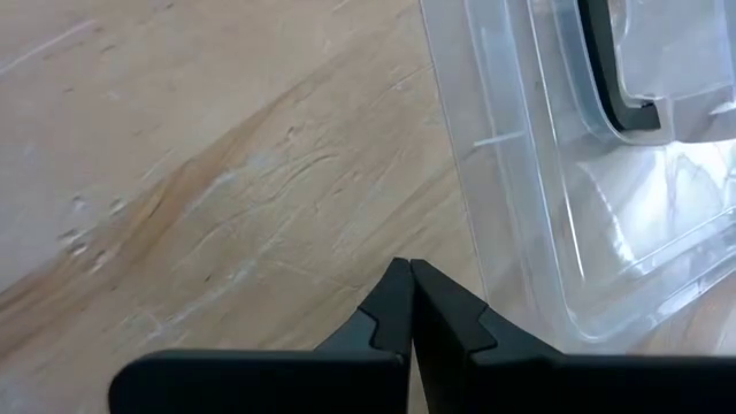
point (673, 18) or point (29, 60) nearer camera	point (29, 60)
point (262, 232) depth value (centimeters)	9.1
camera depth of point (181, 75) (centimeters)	8.2
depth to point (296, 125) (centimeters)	9.3
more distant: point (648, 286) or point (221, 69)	point (648, 286)
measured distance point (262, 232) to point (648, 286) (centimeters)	16.1
